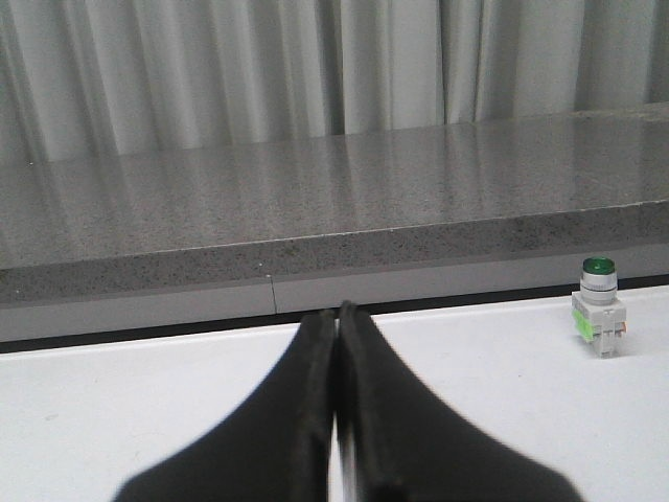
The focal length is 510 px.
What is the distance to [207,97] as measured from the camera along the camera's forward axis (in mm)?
1100

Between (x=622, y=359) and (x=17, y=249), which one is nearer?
(x=622, y=359)

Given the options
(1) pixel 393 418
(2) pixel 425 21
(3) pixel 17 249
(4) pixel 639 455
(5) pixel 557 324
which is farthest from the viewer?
(2) pixel 425 21

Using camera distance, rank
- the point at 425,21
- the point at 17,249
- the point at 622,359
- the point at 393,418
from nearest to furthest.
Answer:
the point at 393,418
the point at 622,359
the point at 17,249
the point at 425,21

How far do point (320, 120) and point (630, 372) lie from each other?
0.817 m

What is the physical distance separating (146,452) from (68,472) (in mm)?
54

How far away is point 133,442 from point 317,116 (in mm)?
824

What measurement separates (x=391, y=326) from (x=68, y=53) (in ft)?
3.082

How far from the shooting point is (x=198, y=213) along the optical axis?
0.630m

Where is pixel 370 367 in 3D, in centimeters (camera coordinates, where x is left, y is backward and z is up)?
(-0.6, -9.2, -2.5)

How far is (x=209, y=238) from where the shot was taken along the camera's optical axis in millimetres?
534

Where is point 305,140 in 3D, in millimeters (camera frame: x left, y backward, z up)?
(63, -1090, 185)

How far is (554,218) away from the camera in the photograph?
50.8 centimetres

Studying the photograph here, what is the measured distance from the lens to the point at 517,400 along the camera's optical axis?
1.310ft

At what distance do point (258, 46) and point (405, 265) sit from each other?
702mm

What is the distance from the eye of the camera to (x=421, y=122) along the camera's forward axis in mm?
1108

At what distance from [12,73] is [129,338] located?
2.664 ft

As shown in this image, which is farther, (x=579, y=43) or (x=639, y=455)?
(x=579, y=43)

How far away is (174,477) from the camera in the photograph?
60 millimetres

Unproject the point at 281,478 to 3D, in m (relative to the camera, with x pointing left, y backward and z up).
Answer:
(0.006, -0.060, -0.029)

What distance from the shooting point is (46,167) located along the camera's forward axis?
1.069 m

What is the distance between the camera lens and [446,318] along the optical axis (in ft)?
1.721

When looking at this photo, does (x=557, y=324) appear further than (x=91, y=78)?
No
